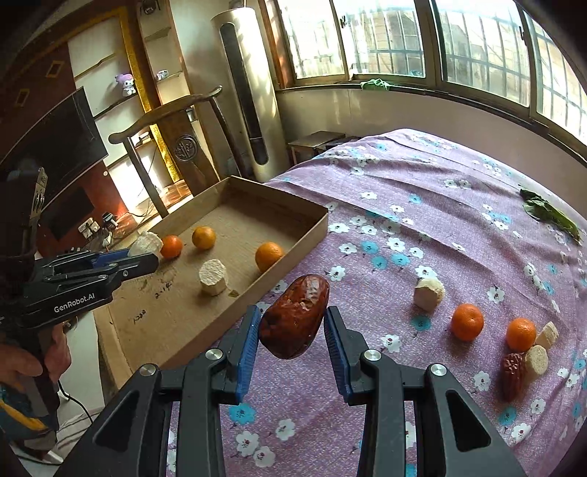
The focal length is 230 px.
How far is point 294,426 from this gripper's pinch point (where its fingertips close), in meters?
0.098

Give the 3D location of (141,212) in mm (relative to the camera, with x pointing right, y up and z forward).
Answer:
(-1233, 335, 1559)

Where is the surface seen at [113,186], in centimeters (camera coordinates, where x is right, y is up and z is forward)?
(-152.6, 57.5, 144.7)

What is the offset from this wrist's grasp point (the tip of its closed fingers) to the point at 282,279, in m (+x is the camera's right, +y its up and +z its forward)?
(-0.010, 0.007, 0.124)

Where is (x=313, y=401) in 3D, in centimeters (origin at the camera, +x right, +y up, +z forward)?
(1.9, -11.8, 15.1)

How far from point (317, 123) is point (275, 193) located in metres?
1.640

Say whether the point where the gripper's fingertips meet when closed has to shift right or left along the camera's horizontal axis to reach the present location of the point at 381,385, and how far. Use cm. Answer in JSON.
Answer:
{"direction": "right", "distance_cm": 2.8}

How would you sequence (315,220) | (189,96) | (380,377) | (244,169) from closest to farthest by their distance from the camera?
(380,377)
(315,220)
(189,96)
(244,169)

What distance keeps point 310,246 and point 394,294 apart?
112 millimetres

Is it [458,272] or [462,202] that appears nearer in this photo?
[458,272]

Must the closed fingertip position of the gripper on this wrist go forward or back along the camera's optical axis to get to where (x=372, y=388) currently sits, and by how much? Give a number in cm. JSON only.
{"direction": "back", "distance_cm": 6.8}

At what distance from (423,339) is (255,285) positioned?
0.165m

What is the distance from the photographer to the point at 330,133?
1.531m

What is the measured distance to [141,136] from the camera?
141.1 centimetres

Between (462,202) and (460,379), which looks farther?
(462,202)

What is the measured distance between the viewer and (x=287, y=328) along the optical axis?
0.102 metres

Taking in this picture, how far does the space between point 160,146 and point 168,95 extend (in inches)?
18.28

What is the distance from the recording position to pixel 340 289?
0.753 feet

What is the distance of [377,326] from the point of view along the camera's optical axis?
19.1 centimetres

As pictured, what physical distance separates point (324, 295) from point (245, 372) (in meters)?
0.059

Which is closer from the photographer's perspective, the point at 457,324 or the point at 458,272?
the point at 457,324

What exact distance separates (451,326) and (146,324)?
326 mm

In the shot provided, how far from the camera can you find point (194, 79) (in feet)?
4.363

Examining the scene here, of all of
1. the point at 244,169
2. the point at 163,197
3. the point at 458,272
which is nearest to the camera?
the point at 458,272

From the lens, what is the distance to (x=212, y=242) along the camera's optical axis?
28.7 cm

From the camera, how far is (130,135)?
530 millimetres

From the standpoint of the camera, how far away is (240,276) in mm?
257
